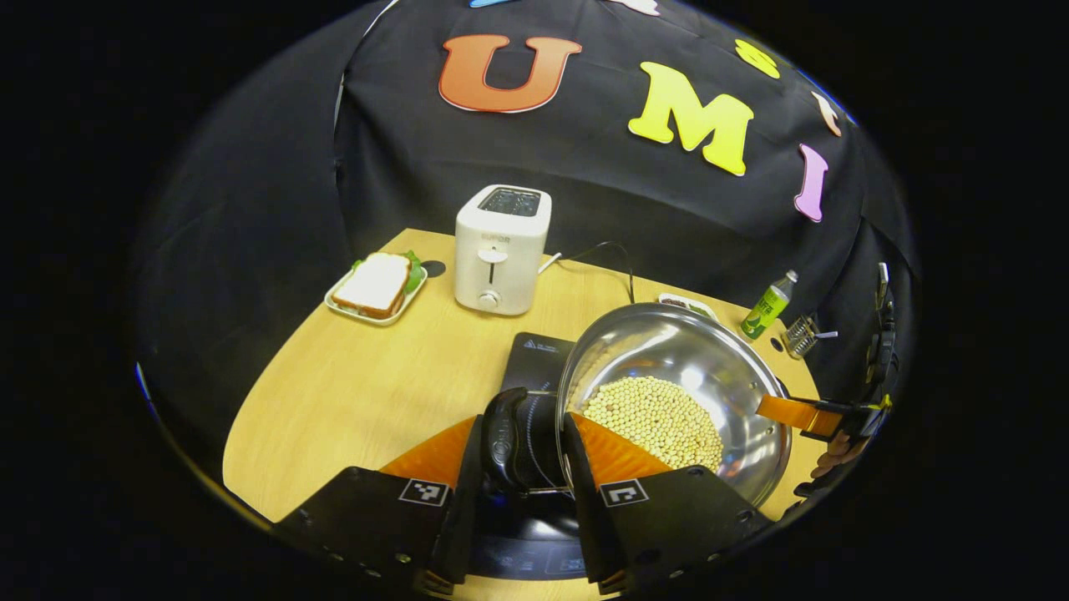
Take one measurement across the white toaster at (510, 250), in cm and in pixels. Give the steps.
Real size ≈ 11.0 cm
Endpoints: (455, 240), (542, 256)
Size in pixels = √((542 − 455)² + (256 − 240)²) = 88 px
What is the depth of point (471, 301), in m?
0.370
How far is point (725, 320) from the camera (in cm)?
49.0
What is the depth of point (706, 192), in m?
0.515
